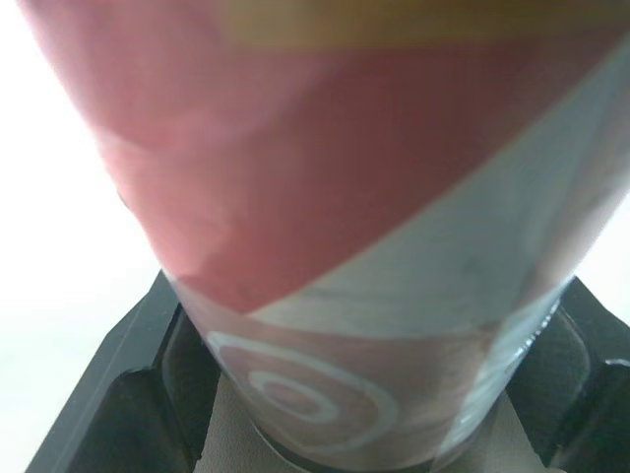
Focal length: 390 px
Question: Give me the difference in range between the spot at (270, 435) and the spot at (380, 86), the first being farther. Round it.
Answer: approx. 3 centimeters

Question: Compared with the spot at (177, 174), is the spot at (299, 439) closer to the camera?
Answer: no

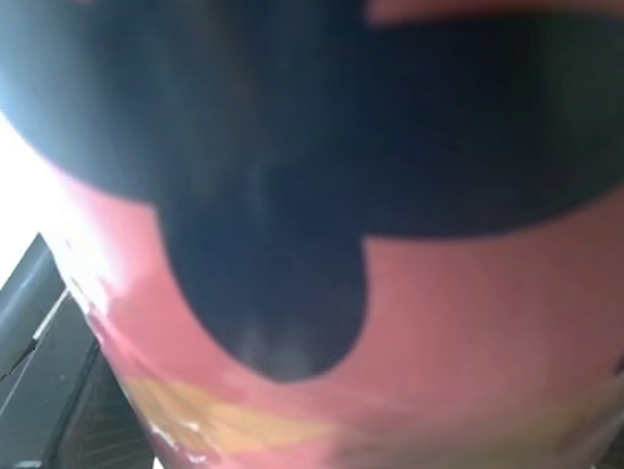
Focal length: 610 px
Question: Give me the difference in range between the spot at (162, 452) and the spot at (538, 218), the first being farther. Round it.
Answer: approx. 2 centimeters

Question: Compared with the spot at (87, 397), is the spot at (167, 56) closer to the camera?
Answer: yes

